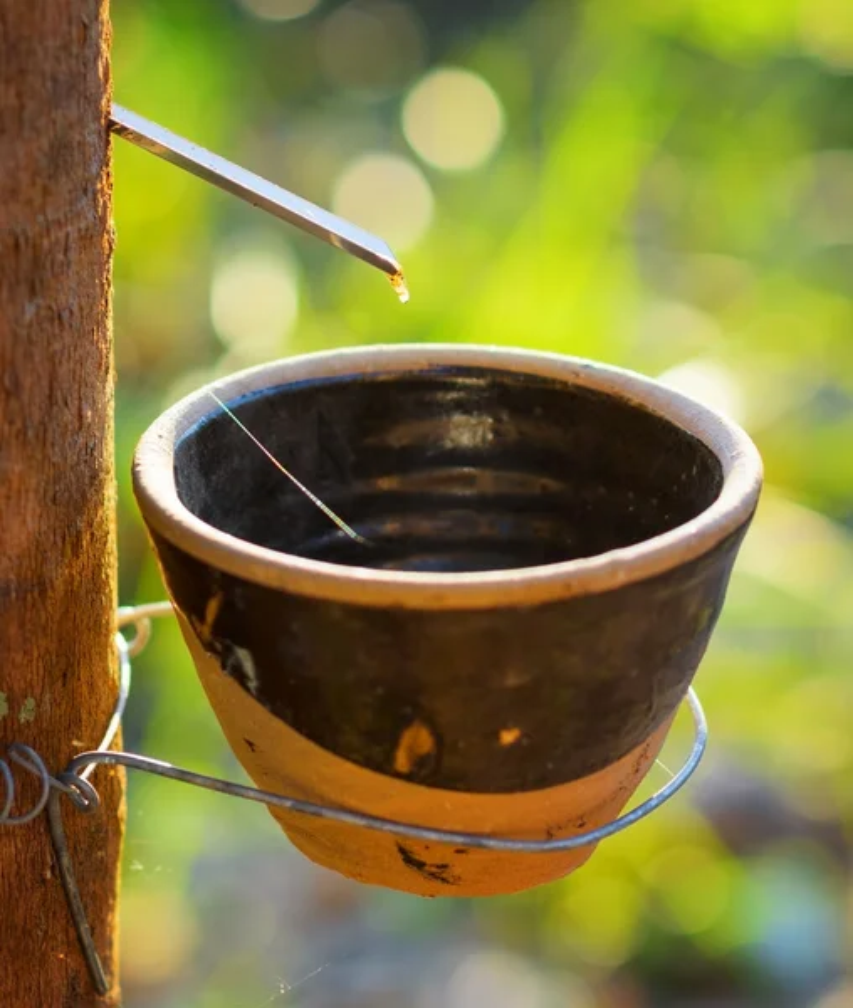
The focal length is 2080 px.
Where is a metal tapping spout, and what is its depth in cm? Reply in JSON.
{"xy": [257, 192], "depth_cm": 42.9}
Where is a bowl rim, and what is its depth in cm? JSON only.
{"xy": [445, 585], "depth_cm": 39.9}
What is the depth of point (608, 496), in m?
0.501
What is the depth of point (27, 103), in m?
0.400
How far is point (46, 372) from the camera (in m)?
0.417
